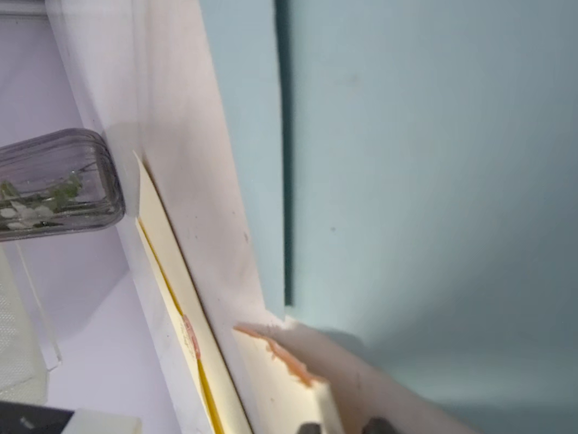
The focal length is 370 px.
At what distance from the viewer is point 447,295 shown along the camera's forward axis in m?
0.06

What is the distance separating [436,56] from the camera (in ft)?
0.16

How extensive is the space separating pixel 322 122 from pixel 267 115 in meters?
0.02

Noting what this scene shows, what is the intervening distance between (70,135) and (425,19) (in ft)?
1.43

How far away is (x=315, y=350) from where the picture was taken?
0.11 meters

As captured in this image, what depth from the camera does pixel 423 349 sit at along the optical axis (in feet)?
0.23

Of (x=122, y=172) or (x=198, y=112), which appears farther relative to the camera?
(x=122, y=172)

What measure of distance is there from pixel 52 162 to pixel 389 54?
42.6 cm

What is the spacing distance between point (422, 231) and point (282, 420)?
118mm

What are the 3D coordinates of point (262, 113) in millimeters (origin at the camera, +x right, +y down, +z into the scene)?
(-6, -24, 94)

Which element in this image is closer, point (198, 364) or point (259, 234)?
point (259, 234)

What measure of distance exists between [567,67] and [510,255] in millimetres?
23

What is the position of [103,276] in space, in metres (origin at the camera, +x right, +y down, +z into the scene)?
(-0.292, 0.091, 0.634)

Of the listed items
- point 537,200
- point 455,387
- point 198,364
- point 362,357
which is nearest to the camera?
point 537,200

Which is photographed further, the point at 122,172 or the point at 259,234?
the point at 122,172

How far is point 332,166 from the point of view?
0.245 feet

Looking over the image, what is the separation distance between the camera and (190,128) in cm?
15.4

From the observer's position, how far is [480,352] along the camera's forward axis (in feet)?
0.19

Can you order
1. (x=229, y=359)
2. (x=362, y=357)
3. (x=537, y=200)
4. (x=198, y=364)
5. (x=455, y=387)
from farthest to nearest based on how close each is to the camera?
(x=198, y=364) → (x=229, y=359) → (x=362, y=357) → (x=455, y=387) → (x=537, y=200)

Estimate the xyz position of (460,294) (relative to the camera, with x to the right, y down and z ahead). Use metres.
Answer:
(0.029, 0.012, 0.058)

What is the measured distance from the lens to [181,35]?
0.13 m

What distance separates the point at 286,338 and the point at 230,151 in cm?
6.2

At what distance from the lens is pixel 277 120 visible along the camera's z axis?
0.292 feet
